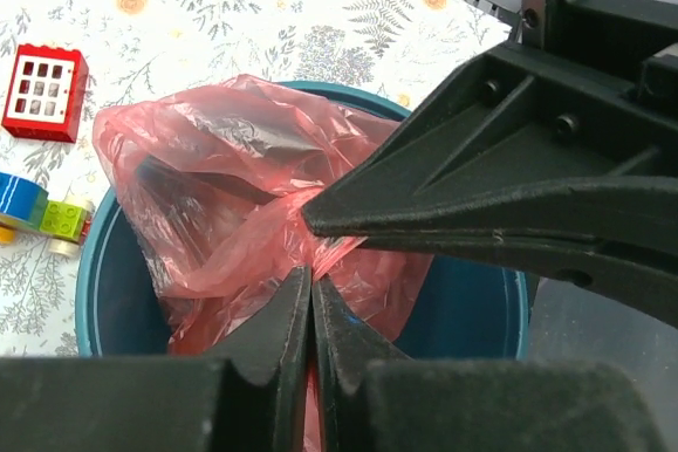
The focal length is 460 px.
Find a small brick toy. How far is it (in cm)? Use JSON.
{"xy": [49, 76], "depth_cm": 48.5}
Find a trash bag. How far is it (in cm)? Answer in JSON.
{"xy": [213, 168], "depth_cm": 20.2}
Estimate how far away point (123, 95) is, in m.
0.53
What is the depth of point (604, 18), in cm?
12.8
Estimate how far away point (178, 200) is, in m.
0.20
